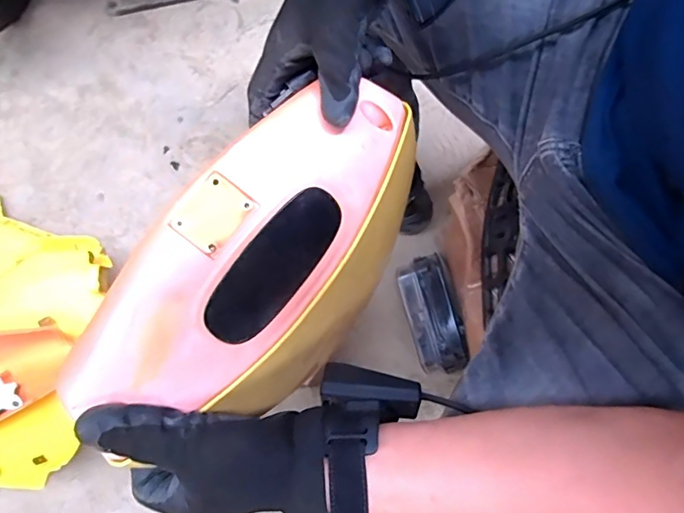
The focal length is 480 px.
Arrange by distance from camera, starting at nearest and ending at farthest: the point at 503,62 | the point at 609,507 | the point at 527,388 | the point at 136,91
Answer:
the point at 609,507 < the point at 527,388 < the point at 503,62 < the point at 136,91

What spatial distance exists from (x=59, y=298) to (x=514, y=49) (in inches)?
26.78

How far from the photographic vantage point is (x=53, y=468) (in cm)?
64.3

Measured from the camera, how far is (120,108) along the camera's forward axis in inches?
35.71

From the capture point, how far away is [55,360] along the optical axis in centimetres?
69.0

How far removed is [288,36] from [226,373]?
0.23 metres

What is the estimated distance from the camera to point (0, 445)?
0.67m

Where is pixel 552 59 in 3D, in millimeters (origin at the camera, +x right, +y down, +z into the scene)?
(180, -168, 400)

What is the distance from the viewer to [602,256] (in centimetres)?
35.7

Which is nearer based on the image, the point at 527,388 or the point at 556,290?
the point at 527,388

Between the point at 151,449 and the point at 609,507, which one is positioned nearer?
the point at 609,507

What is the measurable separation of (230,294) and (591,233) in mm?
274

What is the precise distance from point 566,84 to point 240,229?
286 millimetres

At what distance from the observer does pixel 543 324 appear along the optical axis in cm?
37.2

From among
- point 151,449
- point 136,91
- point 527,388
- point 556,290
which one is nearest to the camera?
point 151,449

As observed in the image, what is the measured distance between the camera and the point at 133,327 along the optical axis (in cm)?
29.5

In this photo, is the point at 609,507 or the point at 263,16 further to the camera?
the point at 263,16

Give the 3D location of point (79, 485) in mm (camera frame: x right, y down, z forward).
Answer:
(-407, 356, 760)

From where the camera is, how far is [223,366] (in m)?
0.30

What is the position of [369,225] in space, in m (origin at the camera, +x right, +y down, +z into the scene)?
(0.020, -0.022, 0.342)

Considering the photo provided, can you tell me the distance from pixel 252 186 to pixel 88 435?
6.85 inches

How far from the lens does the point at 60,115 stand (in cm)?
90.4

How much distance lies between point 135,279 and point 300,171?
0.412ft
